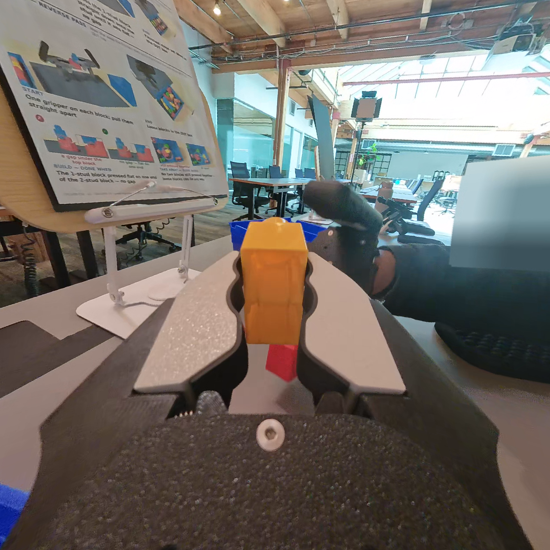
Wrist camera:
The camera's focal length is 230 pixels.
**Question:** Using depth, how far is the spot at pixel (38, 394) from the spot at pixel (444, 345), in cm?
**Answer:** ~52.8 cm

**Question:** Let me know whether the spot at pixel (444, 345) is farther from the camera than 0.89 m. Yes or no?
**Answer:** no

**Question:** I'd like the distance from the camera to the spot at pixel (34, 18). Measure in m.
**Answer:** ~0.239 m

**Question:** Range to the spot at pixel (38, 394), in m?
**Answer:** ~0.242 m

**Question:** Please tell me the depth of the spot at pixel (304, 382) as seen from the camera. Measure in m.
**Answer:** ~0.076 m

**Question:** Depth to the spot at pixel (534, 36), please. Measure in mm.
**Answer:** ~2960 mm

